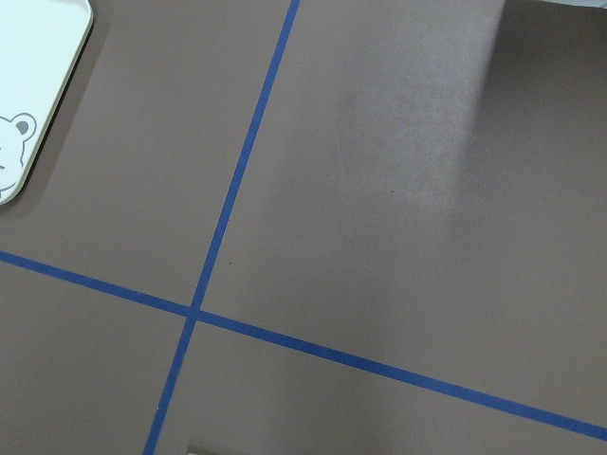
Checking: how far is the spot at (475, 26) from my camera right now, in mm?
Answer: About 456 mm from the camera.
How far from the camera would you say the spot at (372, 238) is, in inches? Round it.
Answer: 17 in from the camera.
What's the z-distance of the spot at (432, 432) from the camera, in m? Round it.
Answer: It's 0.38 m away.
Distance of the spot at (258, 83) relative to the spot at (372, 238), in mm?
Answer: It comes to 207 mm.
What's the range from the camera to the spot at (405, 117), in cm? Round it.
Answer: 45 cm or so.
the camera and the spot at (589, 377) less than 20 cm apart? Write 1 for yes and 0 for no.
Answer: 0
